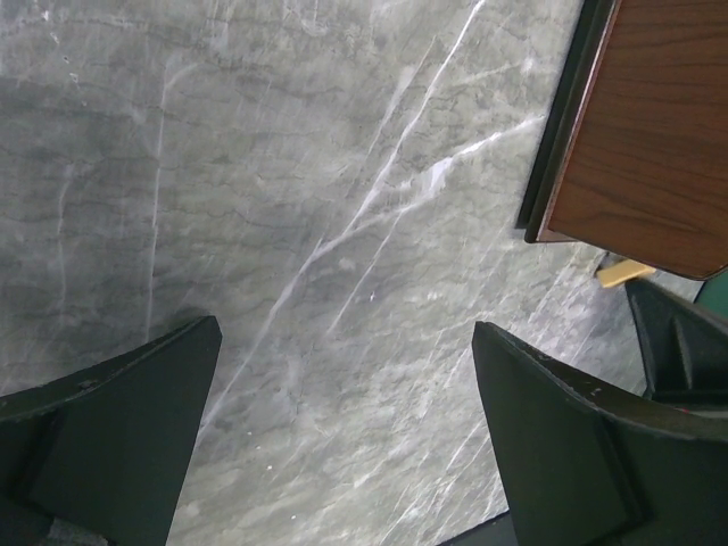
the dark brown wooden organiser at (x=630, y=173) left-right relation to gripper - right
